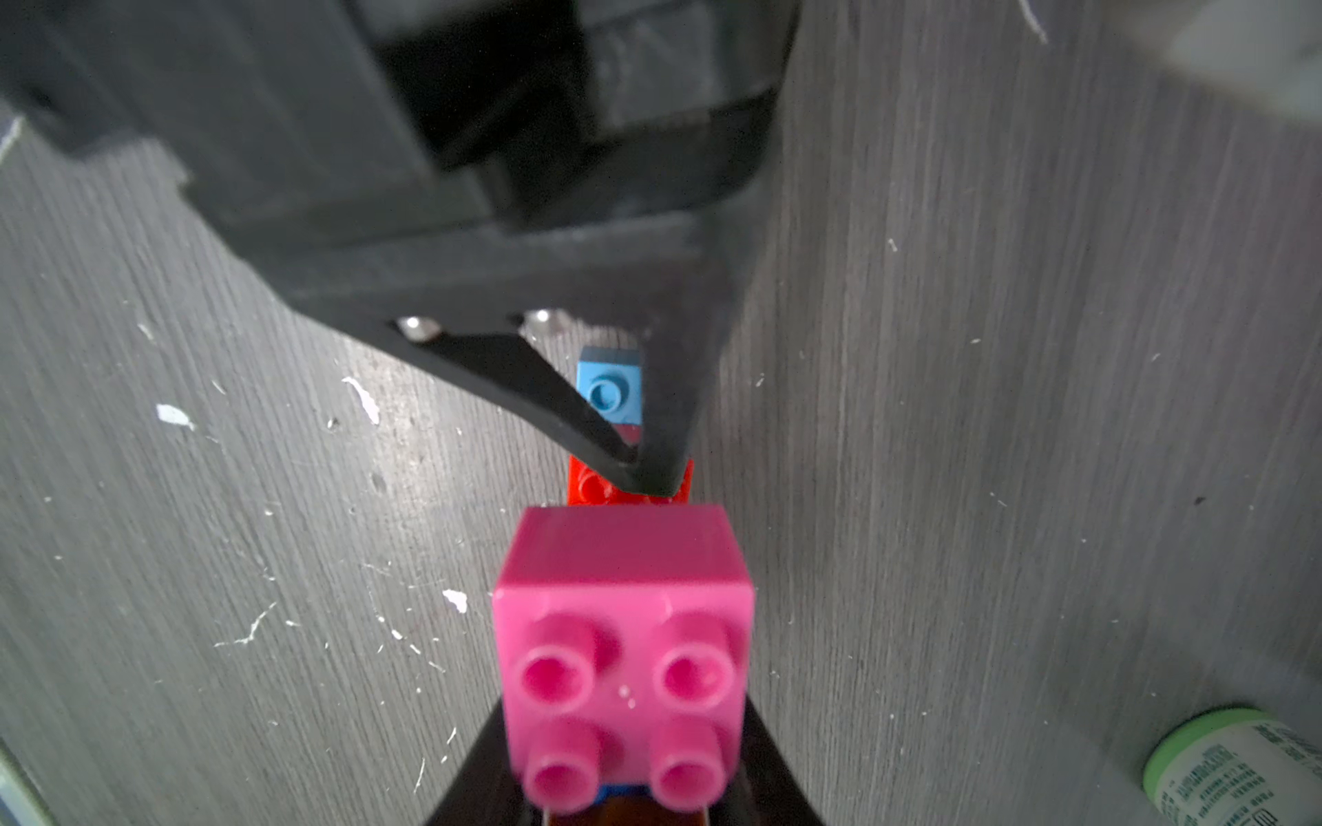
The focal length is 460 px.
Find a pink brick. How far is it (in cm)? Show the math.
Position in the image: (626, 586)
Edges: (499, 661), (747, 656)
Apparent span = √((747 − 499)² + (661 − 656)²) = 248 px
Physical span ≈ 3.1 cm
Distance from the camera = focal length × physical span / apparent span = 460 × 3.1 / 248 = 5.8 cm
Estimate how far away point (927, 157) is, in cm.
13.1
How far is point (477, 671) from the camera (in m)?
0.180
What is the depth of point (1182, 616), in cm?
18.5
